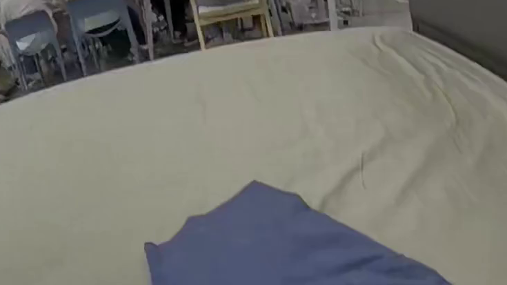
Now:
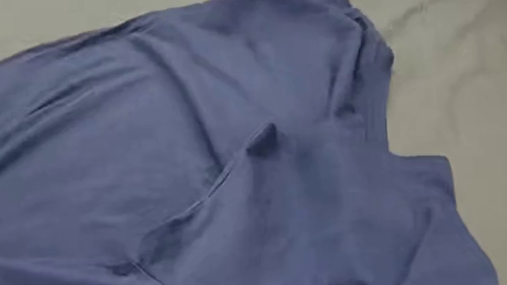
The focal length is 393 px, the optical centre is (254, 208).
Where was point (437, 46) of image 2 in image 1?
[375, 221]
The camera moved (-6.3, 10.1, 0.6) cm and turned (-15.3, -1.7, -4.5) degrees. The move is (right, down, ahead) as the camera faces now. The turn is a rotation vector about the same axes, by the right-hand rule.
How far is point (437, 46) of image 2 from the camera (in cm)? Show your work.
Match in image 1: (375, 221)
Lens distortion: too large to triangulate
Depth ≈ 39.5 cm
